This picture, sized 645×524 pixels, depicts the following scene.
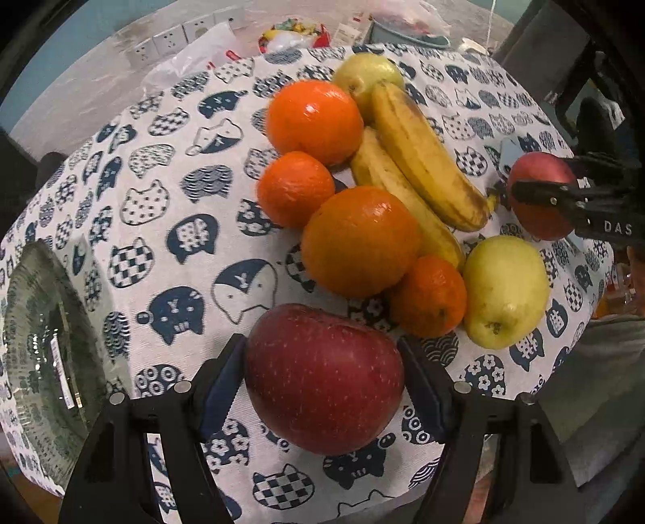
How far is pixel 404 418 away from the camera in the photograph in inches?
5.15

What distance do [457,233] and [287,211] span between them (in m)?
0.134

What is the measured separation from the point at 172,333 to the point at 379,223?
134mm

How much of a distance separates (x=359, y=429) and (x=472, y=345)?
11.9 centimetres

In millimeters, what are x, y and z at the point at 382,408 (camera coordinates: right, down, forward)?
(22, 49, 78)

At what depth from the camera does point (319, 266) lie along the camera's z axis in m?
0.119

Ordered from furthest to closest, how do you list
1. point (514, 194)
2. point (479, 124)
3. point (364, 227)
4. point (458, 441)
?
point (479, 124) > point (514, 194) > point (364, 227) > point (458, 441)

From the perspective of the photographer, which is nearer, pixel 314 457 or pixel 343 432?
pixel 343 432

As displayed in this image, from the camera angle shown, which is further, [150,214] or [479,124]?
[479,124]

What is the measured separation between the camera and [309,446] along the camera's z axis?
0.078 metres

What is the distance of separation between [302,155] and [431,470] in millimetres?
216

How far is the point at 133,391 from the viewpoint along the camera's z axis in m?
0.114

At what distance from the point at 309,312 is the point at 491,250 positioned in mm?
109

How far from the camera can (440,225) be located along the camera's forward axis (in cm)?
14.5

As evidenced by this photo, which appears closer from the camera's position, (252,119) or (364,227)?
(364,227)

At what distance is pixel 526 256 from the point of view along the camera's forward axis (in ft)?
0.350

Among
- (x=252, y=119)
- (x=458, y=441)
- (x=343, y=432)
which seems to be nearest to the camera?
(x=458, y=441)

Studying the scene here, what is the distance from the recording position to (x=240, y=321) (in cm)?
14.3

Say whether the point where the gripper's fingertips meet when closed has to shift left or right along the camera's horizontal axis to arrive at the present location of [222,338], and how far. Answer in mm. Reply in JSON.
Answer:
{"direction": "left", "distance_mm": 59}

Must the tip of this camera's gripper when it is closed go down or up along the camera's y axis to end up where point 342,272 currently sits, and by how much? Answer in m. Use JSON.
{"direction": "up", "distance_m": 0.034}

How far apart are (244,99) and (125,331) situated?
215 mm

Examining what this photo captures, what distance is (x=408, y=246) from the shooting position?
117 mm

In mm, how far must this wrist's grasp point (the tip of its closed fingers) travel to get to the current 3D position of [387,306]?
54

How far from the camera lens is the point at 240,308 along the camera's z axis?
0.145 meters

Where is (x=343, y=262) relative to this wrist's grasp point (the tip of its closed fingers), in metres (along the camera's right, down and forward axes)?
(0.011, -0.039, -0.018)

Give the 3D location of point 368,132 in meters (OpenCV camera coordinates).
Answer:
(0.034, -0.100, 0.155)

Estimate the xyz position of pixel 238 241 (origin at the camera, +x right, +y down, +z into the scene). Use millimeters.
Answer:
(-54, -20, 155)
